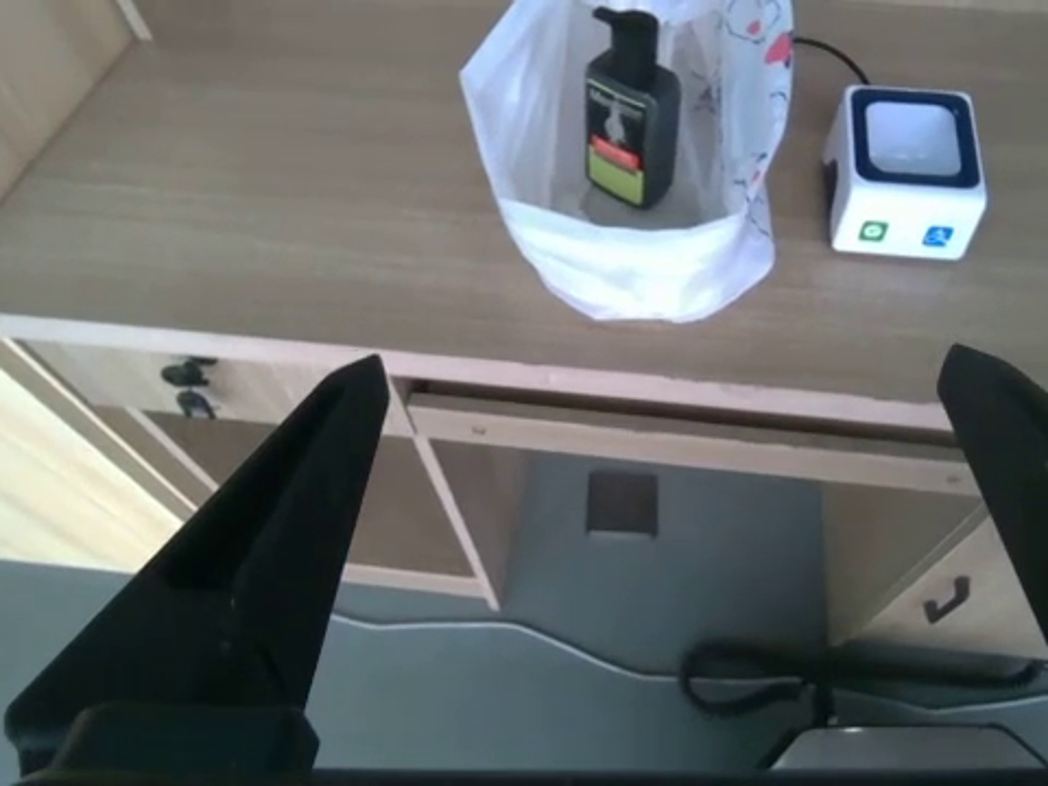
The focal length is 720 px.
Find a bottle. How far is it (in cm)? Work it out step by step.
Location: (629, 86)
Endpoints: (586, 108), (677, 108)
Size in the image = 677 - 586 = 91 px
Real size: about 6.3 cm
Depth = focal length * real size / size in the image = 720 * 6.3 / 91 = 49.8 cm
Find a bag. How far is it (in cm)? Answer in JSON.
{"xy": [660, 263], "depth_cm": 40.7}
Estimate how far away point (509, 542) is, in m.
1.087
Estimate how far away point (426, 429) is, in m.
0.585
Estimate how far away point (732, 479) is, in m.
1.205
